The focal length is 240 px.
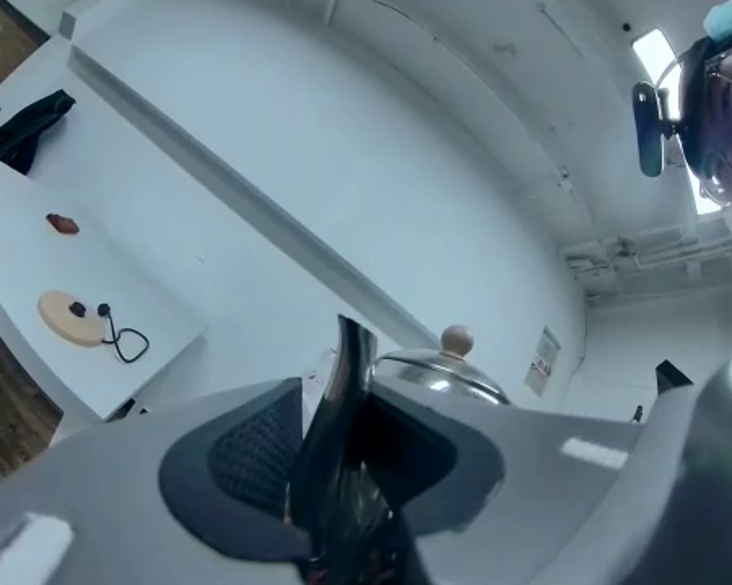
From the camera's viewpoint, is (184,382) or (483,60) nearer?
(184,382)

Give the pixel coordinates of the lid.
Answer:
(436,372)

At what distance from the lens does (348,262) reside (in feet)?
4.045

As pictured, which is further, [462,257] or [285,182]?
[462,257]

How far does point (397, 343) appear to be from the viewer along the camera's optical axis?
1.464m

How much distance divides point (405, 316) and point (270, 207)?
3.172ft

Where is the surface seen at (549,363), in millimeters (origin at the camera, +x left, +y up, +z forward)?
(-1592, -639, 1910)

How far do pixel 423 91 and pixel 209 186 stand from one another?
66.09 inches

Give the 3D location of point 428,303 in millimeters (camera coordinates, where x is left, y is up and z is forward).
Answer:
(-359, -63, 1408)

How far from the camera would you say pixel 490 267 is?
1.623 meters

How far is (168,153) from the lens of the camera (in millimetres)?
989

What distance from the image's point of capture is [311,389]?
126.6 centimetres

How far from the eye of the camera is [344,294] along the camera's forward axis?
1354 mm

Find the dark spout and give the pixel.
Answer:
(345, 395)

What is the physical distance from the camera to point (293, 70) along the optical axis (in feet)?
3.737

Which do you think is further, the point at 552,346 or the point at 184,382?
the point at 552,346

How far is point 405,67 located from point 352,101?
2.089 feet

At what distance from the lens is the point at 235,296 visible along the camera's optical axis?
1137 millimetres

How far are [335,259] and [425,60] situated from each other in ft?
5.236
